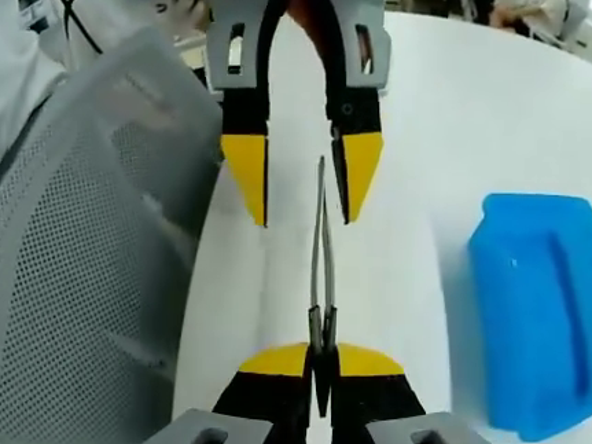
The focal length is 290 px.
Please report the distance between the lens and pixel 168,146. [inches] Format: JSON
Answer: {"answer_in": 10.1}
Please report the distance between the lens and pixel 301,202. [inches] Format: JSON
Answer: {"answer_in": 9.8}
Please report the distance between the lens and pixel 286,270. [inches] Format: JSON
Answer: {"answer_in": 8.5}
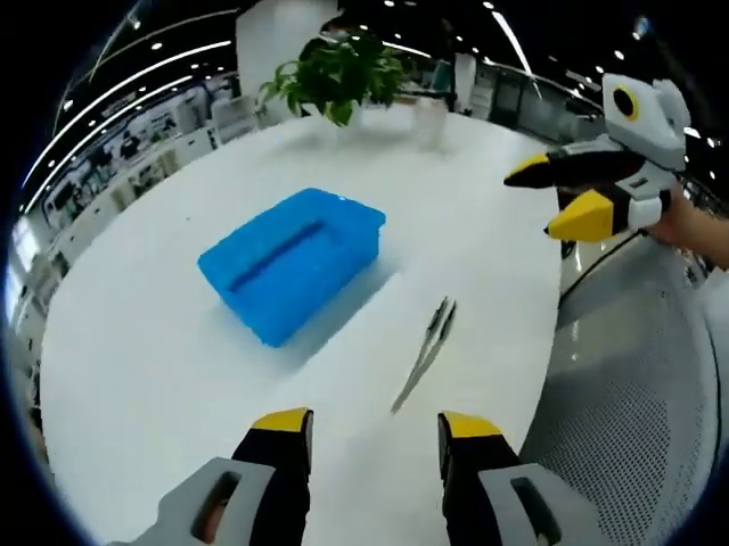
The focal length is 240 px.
Please report the distance between the lens and pixel 275,196. [inches] Format: JSON
Answer: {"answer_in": 14.4}
Please report the distance between the lens and pixel 425,251. [inches] Format: JSON
Answer: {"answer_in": 11.0}
Please report the distance between the lens and pixel 557,274. [inches] Format: JSON
Answer: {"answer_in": 10.6}
